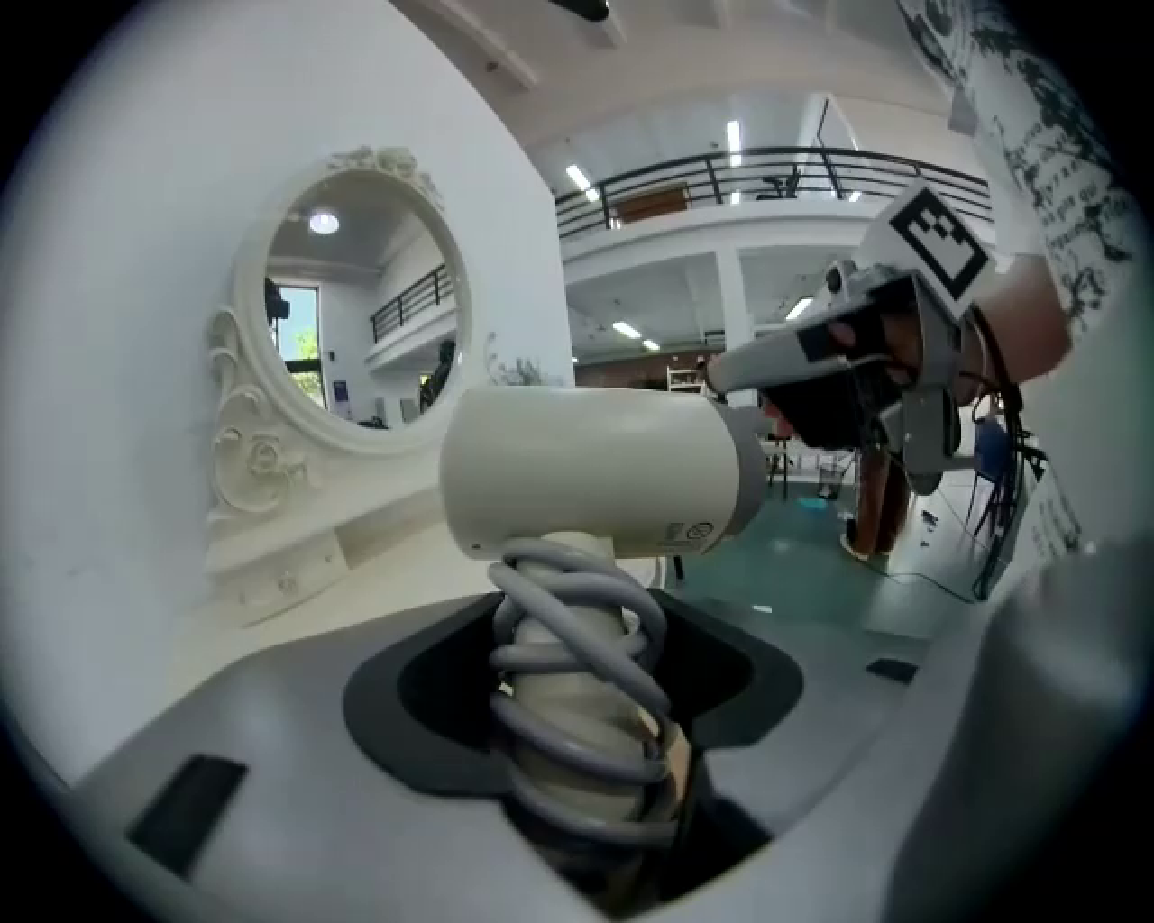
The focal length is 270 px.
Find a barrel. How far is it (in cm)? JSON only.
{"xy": [594, 475], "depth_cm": 8.8}
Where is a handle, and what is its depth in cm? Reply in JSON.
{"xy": [579, 694], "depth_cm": 5.9}
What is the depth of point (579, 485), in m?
0.088
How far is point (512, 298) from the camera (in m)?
0.780
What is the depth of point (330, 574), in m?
0.283
